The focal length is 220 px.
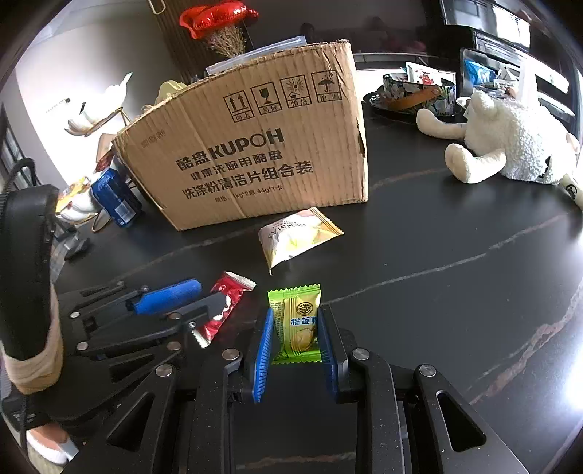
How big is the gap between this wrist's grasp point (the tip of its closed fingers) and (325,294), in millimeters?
46

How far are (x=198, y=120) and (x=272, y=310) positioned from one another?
0.15 meters

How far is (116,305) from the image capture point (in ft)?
0.39

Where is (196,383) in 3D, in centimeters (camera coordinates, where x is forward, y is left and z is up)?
(6.5, 3.5, -4.8)

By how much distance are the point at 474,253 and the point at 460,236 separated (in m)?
0.02

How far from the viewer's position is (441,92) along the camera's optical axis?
24.8 centimetres

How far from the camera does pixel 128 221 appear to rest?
0.33 meters

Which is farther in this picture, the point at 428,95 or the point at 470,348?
the point at 428,95

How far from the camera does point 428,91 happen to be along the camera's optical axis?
0.25 metres

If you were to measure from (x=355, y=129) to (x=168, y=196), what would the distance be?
197mm

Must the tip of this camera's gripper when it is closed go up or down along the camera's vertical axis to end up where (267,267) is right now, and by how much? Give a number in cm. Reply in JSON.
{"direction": "up", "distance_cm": 2.2}

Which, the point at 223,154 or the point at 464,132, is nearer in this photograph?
the point at 223,154

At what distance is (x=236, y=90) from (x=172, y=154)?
8.5cm

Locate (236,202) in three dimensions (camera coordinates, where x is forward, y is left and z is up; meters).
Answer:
(0.220, 0.059, 0.049)

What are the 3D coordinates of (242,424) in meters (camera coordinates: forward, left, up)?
(0.120, 0.036, -0.121)

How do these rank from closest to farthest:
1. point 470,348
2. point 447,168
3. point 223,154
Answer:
1. point 470,348
2. point 223,154
3. point 447,168

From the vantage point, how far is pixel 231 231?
24.0 centimetres

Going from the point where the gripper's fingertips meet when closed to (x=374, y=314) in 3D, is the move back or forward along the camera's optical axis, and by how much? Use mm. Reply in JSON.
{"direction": "forward", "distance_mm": 20}

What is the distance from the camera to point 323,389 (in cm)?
12.6

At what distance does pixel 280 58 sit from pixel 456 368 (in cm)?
23.6

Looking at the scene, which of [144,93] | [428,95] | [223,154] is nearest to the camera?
[223,154]

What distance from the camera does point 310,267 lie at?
0.613 ft

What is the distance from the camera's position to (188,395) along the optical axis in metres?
0.06

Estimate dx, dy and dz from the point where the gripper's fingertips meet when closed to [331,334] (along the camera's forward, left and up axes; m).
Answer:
(-0.038, -0.015, 0.001)

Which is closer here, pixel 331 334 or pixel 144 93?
pixel 331 334

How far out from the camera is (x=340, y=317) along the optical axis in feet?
0.51

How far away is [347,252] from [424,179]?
0.454ft
